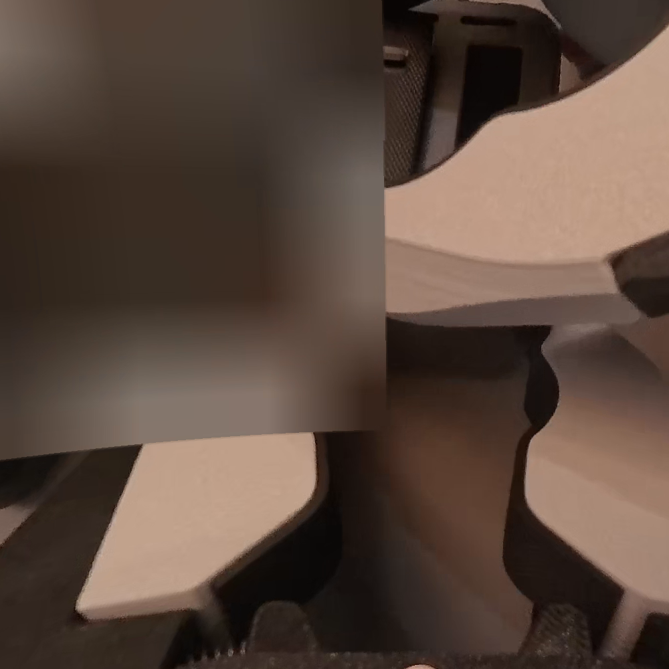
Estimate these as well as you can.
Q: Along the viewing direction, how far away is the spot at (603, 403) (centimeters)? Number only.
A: 8.4
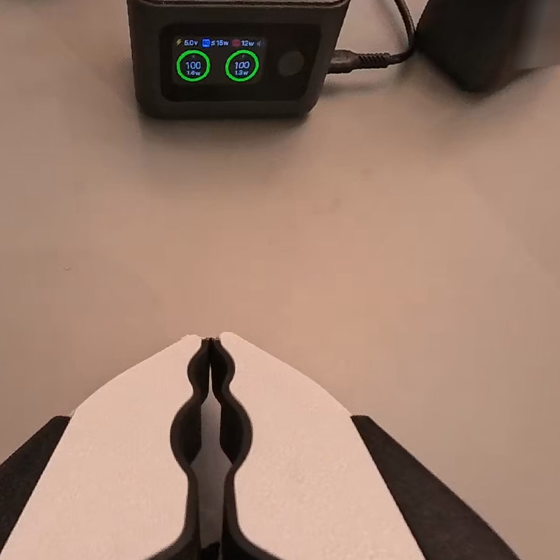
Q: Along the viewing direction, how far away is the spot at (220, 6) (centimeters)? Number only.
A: 17.3
